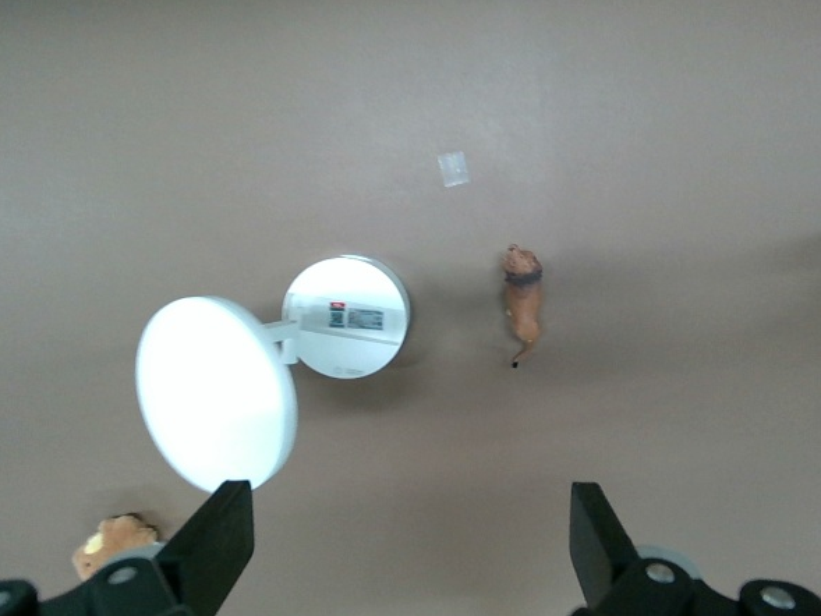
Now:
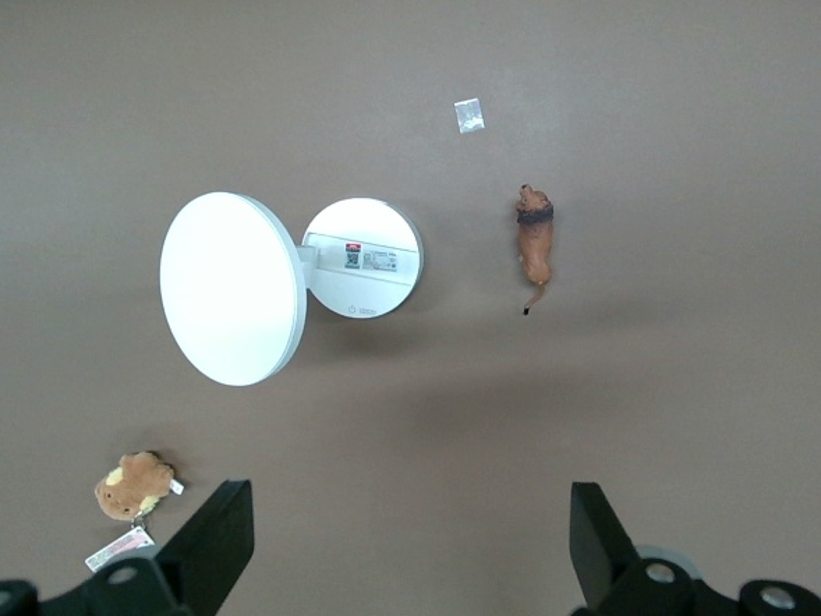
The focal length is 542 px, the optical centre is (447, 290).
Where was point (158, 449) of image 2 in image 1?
[139, 511]
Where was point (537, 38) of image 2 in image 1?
[521, 89]
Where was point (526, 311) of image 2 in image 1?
[515, 364]
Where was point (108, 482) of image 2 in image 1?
[86, 551]
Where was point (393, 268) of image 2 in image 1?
[379, 326]
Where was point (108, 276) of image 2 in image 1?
[80, 337]
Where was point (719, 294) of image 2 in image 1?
[708, 343]
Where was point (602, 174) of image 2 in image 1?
[590, 226]
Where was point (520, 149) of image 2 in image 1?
[506, 202]
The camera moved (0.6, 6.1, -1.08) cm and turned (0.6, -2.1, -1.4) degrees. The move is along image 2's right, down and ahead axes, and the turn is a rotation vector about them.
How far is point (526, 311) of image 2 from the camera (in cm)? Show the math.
In image 1: (515, 364)
Lens distortion: small
Corrected for the turn = (515, 364) rotated by (-0.6, 2.1, 1.4) degrees = (533, 372)
Disparity in y = 372 - 311 = 61 px
Pixels from centre = 372 - 290 = 82 px
Depth = (focal length * move down - pixels from centre * move ahead) / disparity = (542 * 6.1 - 82 * (-1.08)) / 61 = (3306.2 - (-88.56)) / 61 = 3394.76 / 61 = 55.7 cm
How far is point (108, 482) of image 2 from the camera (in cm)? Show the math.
In image 1: (86, 551)
Lens distortion: small
Corrected for the turn = (86, 551) rotated by (-0.6, 2.1, 1.4) degrees = (106, 543)
Disparity in y = 543 - 482 = 61 px
Pixels from centre = 543 - 290 = 253 px
Depth = (focal length * move down - pixels from centre * move ahead) / disparity = (542 * 6.1 - 253 * (-1.08)) / 61 = (3306.2 - (-273.24)) / 61 = 3579.44 / 61 = 58.7 cm
